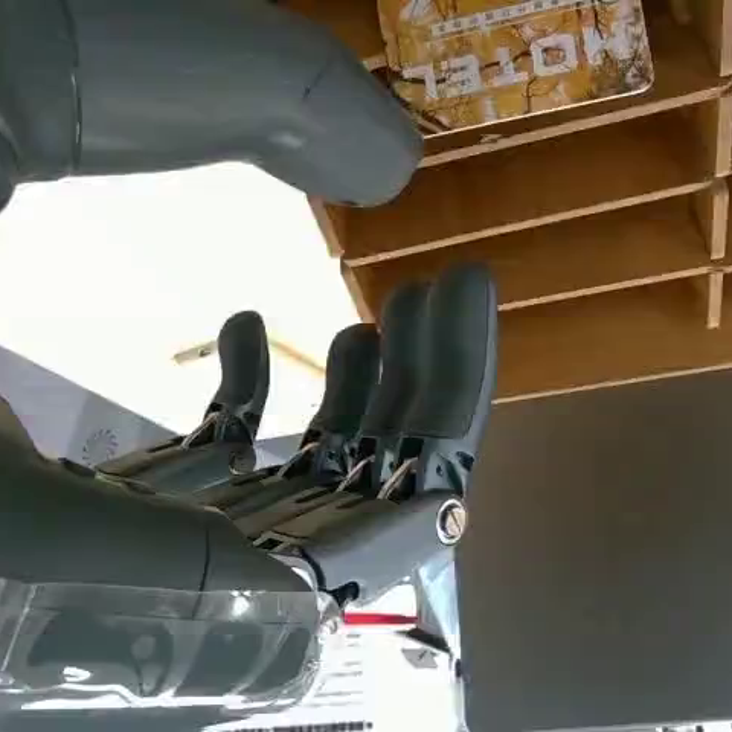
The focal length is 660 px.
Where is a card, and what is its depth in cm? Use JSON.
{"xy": [516, 52], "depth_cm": 14.0}
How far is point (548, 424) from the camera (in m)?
0.314
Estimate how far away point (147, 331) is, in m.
0.455
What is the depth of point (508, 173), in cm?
18.7
